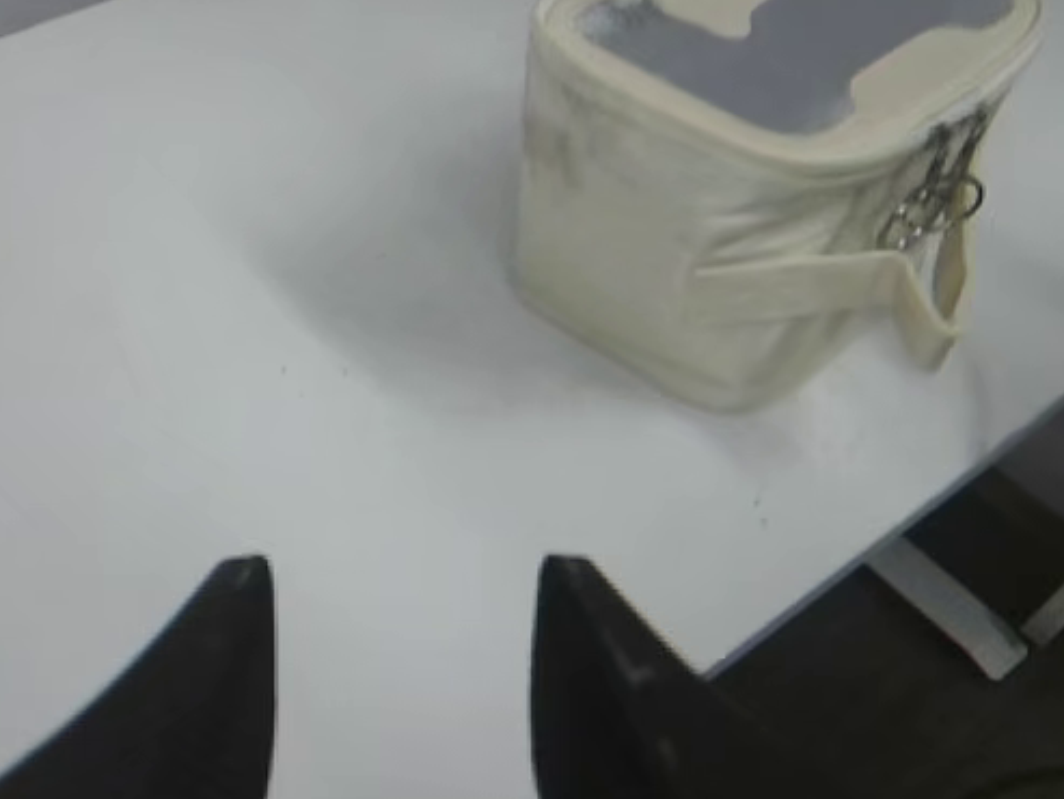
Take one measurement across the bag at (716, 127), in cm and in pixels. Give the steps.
Actual size ≈ 18.9 cm
Edges: (524, 74), (980, 200)
Size in pixels = √((980 - 524)² + (200 - 74)²) = 473 px
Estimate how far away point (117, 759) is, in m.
0.078
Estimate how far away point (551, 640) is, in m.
0.107
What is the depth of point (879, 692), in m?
1.138
